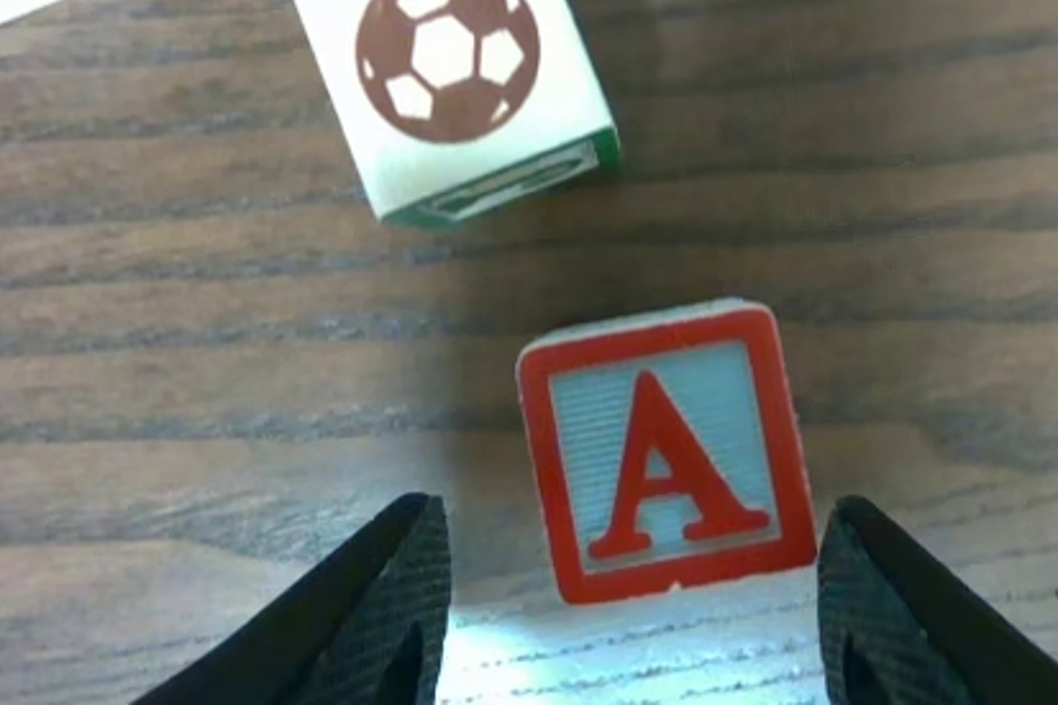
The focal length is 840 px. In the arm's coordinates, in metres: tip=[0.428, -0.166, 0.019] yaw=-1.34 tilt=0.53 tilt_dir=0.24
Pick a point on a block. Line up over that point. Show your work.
Block: pixel (664, 455)
Where the gripper would land: (618, 539)
Error right in the picture ≈ 0.004 m
Error up in the picture ≈ 0.010 m
Picture right, in the arm's axes = (cos(yaw), sin(yaw)) = (cos(-1.34), sin(-1.34)) = (0.229, -0.973)
Picture up, in the arm's axes = (-sin(yaw), cos(yaw)) = (0.973, 0.229)
Move = error right * picture right + error up * picture up = 0.004 * (0.229, -0.973) + 0.010 * (0.973, 0.229) = (0.011, -0.002) m
Goal = tip + move = (0.428, -0.166) + (0.011, -0.002) = (0.439, -0.168) m
Distance to move = sqrt(0.011^2 + (-0.002)^2) = 0.011 m
Already lined up (within 0.02 m)? 0.011 < 0.02, so yes
